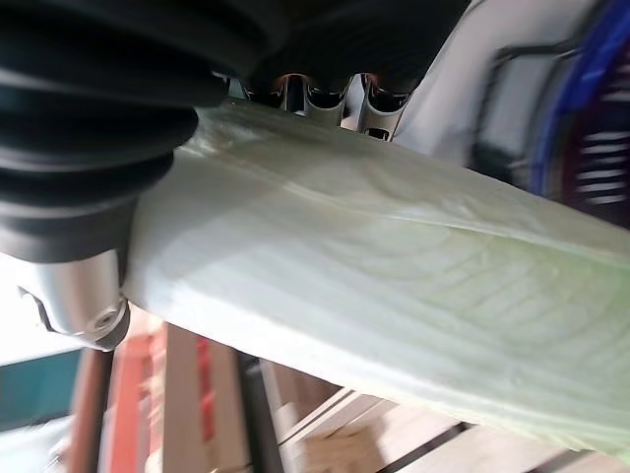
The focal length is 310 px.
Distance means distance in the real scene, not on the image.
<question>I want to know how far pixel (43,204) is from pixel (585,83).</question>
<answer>0.514 m</answer>
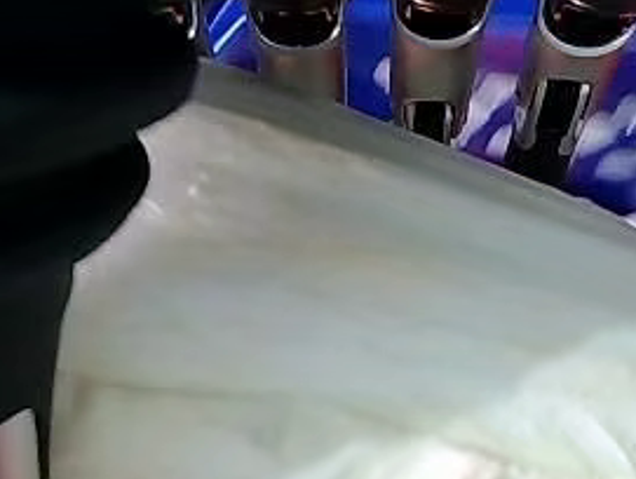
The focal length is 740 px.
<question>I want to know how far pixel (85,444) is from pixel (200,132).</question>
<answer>0.043 m</answer>
